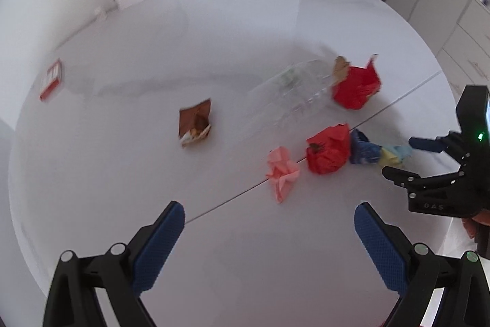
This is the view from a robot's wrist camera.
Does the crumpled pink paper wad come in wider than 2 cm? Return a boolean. true
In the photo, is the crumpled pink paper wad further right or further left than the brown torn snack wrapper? right
